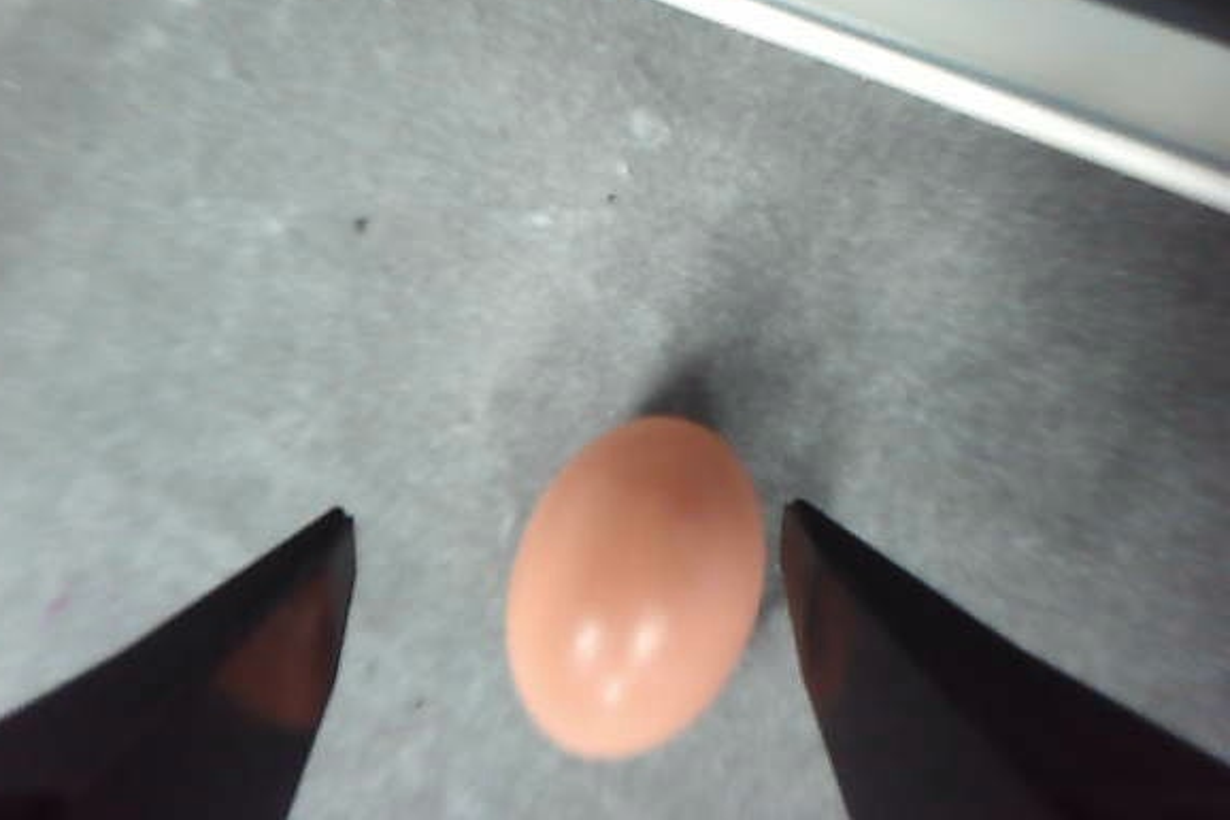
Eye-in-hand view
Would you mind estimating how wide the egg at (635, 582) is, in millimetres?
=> Best guess: 42 millimetres.
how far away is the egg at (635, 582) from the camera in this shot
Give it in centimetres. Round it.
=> That's 15 centimetres.
